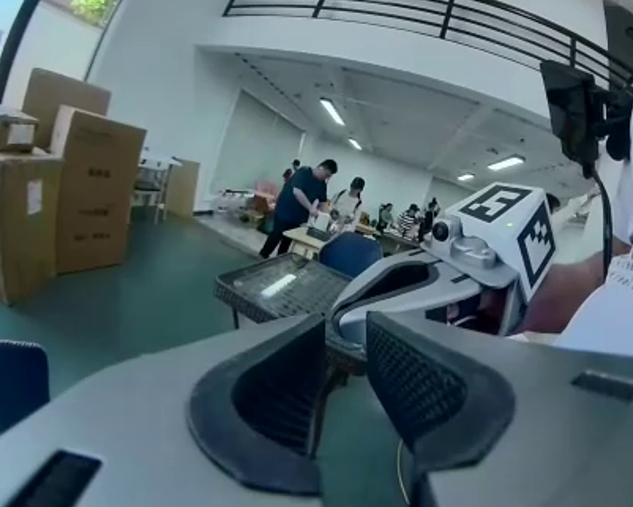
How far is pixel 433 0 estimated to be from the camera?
154.0 cm

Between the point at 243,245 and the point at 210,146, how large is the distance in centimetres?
200.1

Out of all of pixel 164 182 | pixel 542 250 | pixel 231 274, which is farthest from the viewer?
pixel 164 182

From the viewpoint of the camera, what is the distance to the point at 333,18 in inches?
78.73

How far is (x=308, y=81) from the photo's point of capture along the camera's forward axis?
11.284 ft

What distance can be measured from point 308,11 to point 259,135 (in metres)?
3.082

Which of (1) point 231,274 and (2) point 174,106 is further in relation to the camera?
(2) point 174,106

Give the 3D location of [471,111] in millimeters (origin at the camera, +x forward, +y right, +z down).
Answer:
(2416, 2090, -1836)

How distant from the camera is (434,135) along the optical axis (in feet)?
12.535

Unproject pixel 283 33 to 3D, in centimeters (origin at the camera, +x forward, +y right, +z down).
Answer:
(210.5, -47.4, -260.2)

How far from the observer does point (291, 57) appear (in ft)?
7.574

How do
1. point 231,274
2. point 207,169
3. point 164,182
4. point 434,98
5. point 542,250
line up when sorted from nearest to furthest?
1. point 542,250
2. point 231,274
3. point 434,98
4. point 164,182
5. point 207,169

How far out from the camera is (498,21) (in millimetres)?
1384

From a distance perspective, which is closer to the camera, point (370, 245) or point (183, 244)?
point (370, 245)

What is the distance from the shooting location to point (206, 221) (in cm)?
400.4

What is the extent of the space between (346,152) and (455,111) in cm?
305.6

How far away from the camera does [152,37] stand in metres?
1.935

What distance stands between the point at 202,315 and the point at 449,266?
188.1 cm

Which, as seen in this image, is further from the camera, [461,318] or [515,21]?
[515,21]

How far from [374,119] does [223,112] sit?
299.3 centimetres

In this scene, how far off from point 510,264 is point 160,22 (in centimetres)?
401.1

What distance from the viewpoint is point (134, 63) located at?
6.571 feet

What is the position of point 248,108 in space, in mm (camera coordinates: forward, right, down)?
(4178, -1453, -2880)
